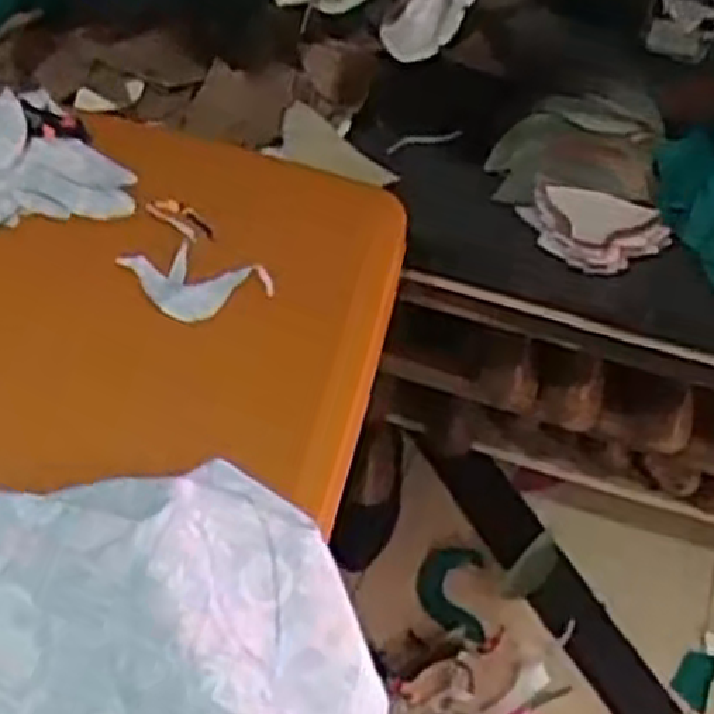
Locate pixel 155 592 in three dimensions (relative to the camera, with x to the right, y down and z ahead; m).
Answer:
(-0.094, 0.109, 0.546)

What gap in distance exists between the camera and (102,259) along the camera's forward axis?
2.444 ft

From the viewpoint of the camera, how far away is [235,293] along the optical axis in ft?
2.367

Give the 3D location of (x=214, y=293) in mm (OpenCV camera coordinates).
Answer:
(-91, -41, 724)

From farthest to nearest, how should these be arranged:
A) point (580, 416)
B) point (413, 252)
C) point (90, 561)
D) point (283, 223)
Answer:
point (580, 416) > point (413, 252) > point (283, 223) > point (90, 561)

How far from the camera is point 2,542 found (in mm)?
561

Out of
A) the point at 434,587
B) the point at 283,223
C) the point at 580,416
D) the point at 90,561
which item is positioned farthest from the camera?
the point at 434,587

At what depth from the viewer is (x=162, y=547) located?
1.819 feet

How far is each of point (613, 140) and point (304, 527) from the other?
0.466 m

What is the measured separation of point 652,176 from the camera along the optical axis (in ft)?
2.961

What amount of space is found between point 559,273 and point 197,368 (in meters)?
0.303

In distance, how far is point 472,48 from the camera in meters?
1.070

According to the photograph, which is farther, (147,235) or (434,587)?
(434,587)

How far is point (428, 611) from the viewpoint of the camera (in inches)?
54.17

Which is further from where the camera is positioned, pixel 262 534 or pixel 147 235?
pixel 147 235

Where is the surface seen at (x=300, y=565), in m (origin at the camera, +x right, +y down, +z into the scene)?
(-0.028, 0.105, 0.589)

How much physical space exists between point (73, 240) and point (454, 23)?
29.1 cm

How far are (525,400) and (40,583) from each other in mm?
615

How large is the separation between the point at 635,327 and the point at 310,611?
1.290ft

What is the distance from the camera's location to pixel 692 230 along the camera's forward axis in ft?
2.913

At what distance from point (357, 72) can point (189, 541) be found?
0.516 meters

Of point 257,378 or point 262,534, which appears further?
point 257,378

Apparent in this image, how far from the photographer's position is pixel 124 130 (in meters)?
0.819
